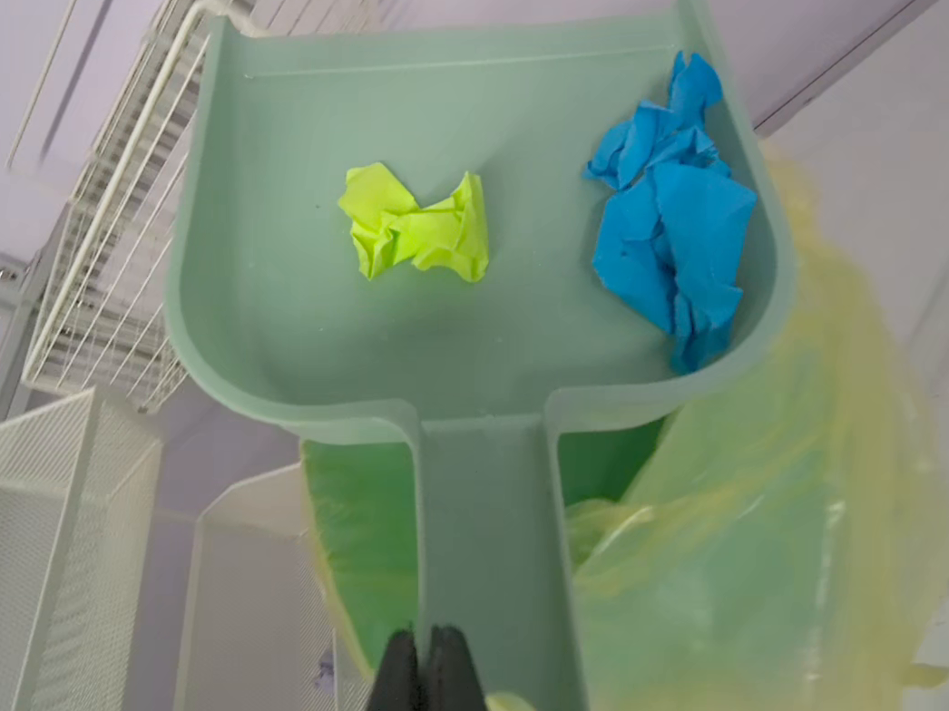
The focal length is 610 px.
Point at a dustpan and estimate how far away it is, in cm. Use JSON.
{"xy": [424, 94], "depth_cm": 18.4}
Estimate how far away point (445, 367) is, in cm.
15.5
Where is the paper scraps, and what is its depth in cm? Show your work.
Pixel: (416, 235)
Edge pixels: (351, 220), (486, 225)
Apparent size = √((486 - 351)² + (225 - 220)²) = 135 px
Actual size ≈ 3.7 cm
Depth = focal length · actual size / apparent size = 610 · 3.7 / 135 = 16.7 cm
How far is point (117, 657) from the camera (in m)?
0.33
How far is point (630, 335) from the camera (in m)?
0.16
